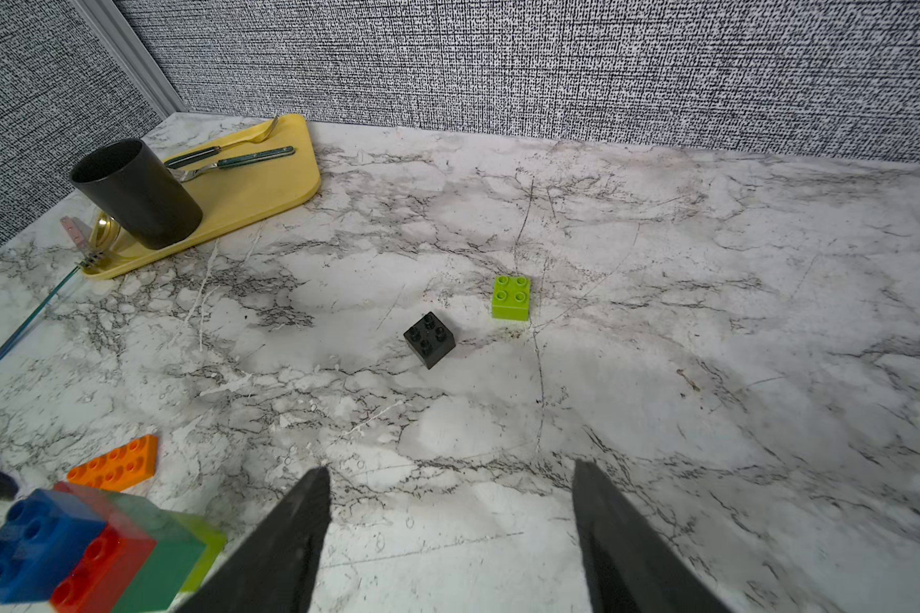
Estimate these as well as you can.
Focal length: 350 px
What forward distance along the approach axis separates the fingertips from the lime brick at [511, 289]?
21.9cm
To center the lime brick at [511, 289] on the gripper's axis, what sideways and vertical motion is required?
right: 5.4cm and down: 5.2cm
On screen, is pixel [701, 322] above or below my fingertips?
above
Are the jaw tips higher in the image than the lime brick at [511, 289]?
no
